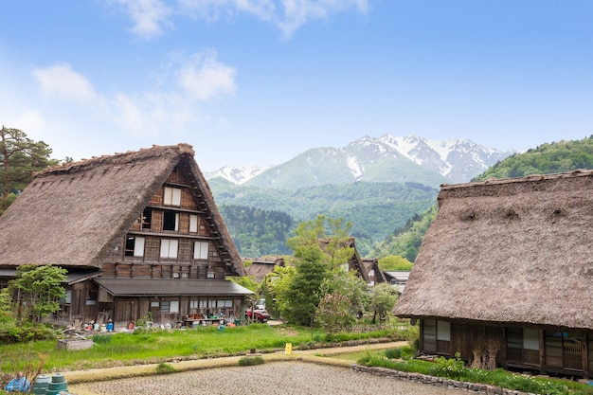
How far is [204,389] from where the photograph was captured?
54.5 ft

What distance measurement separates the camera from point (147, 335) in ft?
85.0

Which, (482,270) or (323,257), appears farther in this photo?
(323,257)

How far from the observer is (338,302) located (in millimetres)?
29219

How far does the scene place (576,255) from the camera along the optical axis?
798 inches

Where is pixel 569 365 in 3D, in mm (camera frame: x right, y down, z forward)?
(9764, 5991, 19328)

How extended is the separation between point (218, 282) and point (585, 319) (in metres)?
23.4

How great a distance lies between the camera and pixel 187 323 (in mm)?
32219

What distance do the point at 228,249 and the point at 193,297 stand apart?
4573mm

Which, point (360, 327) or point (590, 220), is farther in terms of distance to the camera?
point (360, 327)

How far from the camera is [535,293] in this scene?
19.8 metres

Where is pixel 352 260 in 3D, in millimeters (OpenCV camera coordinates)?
(5600, 6212, 53750)

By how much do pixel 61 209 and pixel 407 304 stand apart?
24.0 metres

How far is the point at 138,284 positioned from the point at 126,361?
11.1 meters

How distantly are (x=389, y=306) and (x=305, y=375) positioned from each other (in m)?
17.2

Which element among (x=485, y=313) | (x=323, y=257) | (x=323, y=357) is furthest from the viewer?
(x=323, y=257)

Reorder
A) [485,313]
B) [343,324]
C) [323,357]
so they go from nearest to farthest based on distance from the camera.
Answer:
[485,313]
[323,357]
[343,324]

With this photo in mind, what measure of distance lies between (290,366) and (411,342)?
6.73 meters

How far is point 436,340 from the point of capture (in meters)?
23.2

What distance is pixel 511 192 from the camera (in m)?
24.8

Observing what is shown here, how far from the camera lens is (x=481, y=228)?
24.1 metres

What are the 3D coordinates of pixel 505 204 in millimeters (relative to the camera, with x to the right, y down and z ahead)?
(9430, 299, 24422)

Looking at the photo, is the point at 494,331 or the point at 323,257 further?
the point at 323,257
